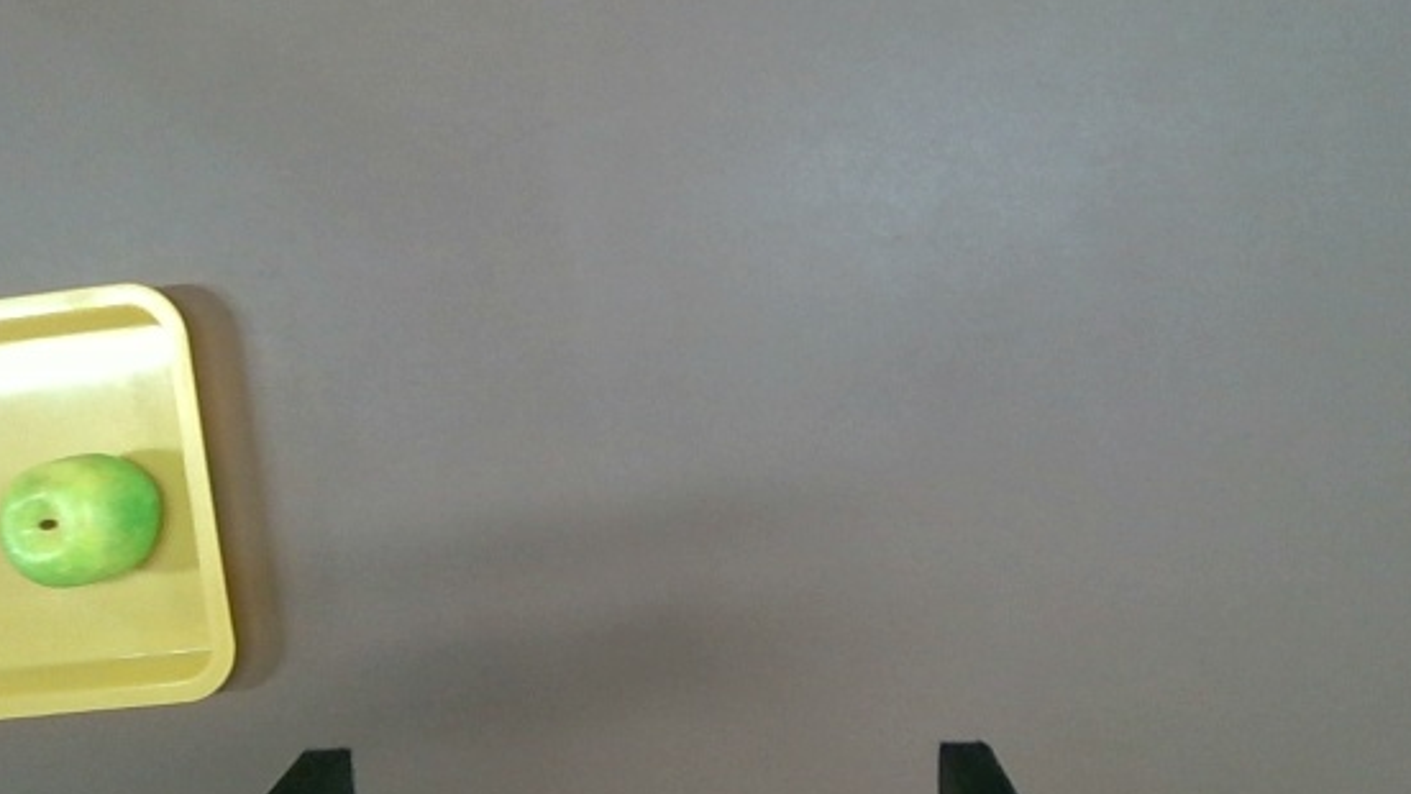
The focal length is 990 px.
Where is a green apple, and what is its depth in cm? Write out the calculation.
Position in the image: (78, 521)
Endpoints: (79, 457), (79, 585)
Apparent size = 585 − 457 = 128 px
Real size ≈ 7.5 cm
Depth = focal length × real size / apparent size = 990 × 7.5 / 128 = 58.0 cm
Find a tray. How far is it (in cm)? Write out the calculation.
Position in the image: (8, 385)
Endpoints: (25, 298), (63, 711)
Apparent size = √((63 − 25)² + (711 − 298)²) = 415 px
Real size ≈ 26.0 cm
Depth = focal length × real size / apparent size = 990 × 26.0 / 415 = 62.0 cm
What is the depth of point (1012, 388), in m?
0.594
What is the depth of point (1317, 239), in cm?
57.3
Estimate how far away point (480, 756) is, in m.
0.638
